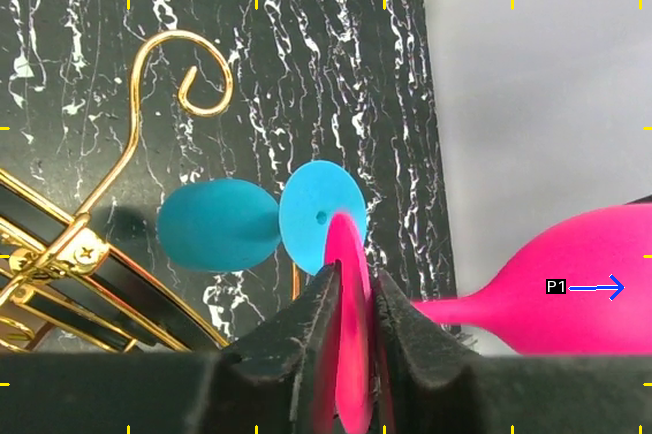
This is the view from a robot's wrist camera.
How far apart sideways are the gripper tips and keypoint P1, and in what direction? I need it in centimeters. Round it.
right: 9cm
